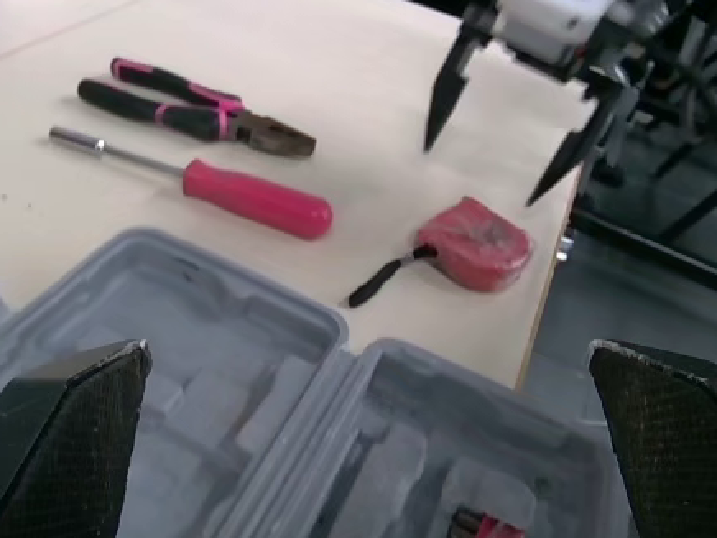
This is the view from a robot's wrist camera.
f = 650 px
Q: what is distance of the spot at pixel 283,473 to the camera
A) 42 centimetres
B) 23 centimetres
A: B) 23 centimetres
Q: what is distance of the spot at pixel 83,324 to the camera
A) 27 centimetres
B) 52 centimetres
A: A) 27 centimetres
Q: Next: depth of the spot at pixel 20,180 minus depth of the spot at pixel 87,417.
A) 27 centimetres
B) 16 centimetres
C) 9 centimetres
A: A) 27 centimetres
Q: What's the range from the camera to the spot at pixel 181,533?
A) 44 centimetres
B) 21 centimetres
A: B) 21 centimetres
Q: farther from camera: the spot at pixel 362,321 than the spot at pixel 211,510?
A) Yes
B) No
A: A) Yes
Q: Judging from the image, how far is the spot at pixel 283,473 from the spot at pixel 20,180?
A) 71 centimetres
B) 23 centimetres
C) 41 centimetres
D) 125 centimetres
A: B) 23 centimetres
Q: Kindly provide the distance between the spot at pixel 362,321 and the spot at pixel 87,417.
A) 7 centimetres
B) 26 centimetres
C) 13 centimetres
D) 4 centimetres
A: B) 26 centimetres
